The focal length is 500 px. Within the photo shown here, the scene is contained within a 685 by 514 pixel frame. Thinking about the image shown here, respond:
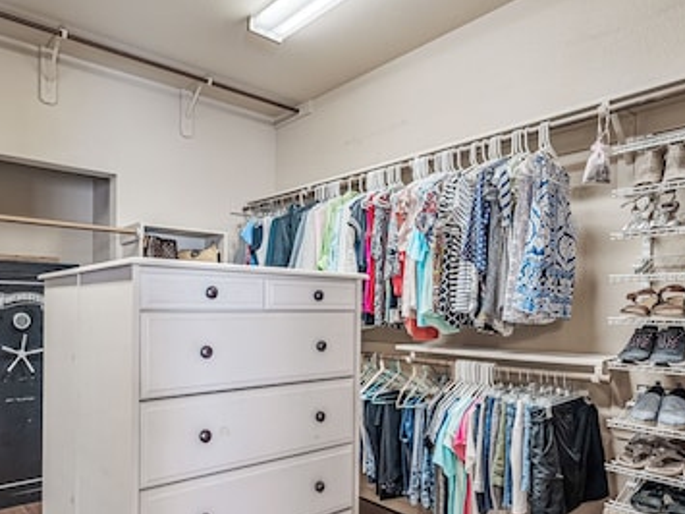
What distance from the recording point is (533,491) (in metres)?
2.17

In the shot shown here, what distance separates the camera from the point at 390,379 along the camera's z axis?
2934mm

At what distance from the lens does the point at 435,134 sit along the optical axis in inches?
130

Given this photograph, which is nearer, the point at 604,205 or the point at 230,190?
the point at 604,205

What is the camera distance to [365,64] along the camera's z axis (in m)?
3.61

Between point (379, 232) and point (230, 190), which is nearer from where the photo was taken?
point (379, 232)

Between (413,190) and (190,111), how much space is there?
6.36 ft

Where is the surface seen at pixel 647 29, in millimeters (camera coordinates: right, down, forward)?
(1262, -949, 2602)

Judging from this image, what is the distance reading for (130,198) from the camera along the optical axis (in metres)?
3.41

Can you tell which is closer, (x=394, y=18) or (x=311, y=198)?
(x=394, y=18)

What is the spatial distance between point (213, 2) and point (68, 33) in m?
0.91

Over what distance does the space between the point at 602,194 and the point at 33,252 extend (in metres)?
3.57

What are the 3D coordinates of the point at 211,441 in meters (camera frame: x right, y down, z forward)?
(-0.38, 0.54, 1.36)

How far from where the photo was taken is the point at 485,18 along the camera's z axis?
3129 mm

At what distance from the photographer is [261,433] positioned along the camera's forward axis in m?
1.50

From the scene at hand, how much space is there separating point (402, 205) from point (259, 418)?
1.63m

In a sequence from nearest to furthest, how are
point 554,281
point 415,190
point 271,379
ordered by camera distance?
point 271,379, point 554,281, point 415,190

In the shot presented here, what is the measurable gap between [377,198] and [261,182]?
1.59 metres

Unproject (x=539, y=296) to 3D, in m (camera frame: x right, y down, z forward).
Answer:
(0.79, 0.18, 2.29)

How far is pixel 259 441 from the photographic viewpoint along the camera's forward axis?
1494 mm

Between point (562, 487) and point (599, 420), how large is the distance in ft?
1.44

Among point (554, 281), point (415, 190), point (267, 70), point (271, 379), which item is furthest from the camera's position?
point (267, 70)

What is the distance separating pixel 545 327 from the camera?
2748 millimetres
